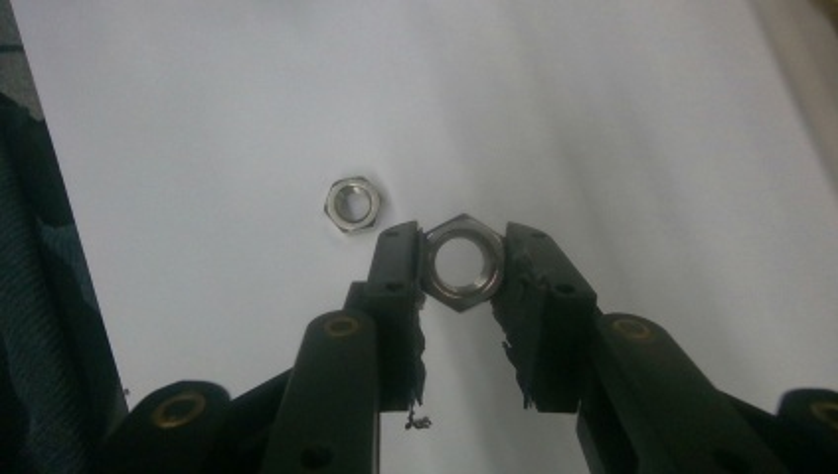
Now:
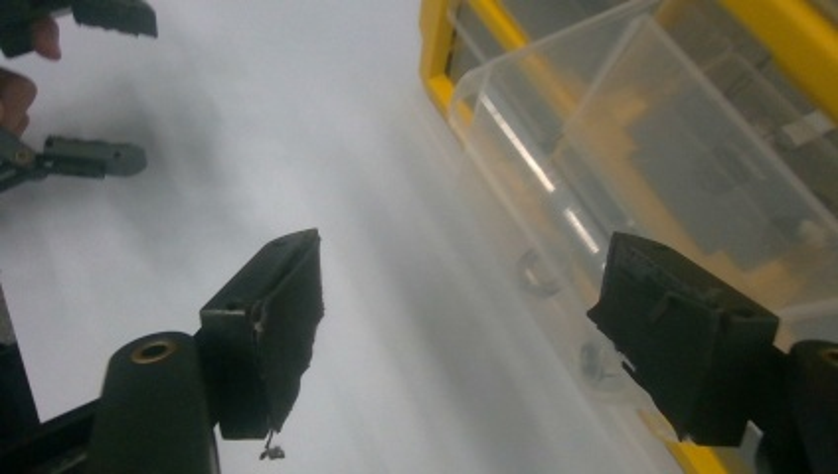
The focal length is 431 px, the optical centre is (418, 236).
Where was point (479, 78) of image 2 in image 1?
out of view
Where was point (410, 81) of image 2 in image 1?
out of view
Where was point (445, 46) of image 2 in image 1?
out of view
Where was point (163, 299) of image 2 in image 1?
[233, 30]
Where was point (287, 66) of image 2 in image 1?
out of view
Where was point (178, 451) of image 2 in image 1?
on the gripper
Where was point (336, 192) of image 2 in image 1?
out of view
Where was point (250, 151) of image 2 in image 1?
out of view
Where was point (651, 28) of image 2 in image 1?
out of view
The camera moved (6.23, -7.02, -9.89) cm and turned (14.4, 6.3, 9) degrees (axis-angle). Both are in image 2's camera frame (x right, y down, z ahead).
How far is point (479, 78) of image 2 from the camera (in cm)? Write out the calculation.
Match in image 1: out of view, so can't triangulate
Depth by eye ≈ 12.7 cm
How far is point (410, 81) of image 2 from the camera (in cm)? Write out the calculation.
Match in image 1: out of view, so can't triangulate
Depth by eye ≈ 37.1 cm
